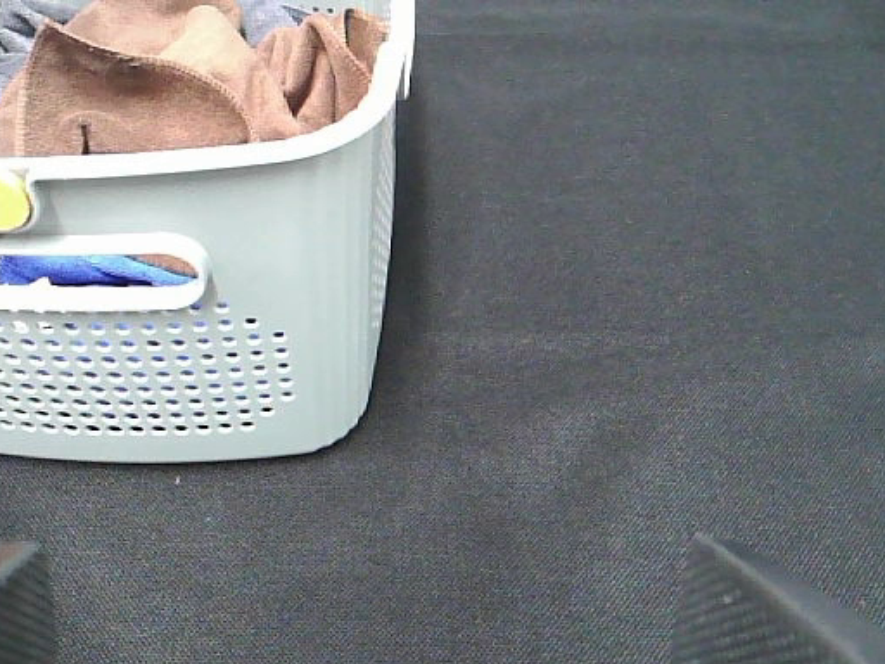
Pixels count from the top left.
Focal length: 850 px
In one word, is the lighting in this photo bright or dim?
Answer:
Bright
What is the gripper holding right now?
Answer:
Nothing, it is empty
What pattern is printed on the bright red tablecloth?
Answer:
The cloth covering the surface is not bright red but plain dark grey, with no printed pattern.
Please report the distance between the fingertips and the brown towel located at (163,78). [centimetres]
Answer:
roughly 38.7 centimetres
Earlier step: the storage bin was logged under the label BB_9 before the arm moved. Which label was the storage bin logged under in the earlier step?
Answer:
The storage bin was logged under the label BB_9.
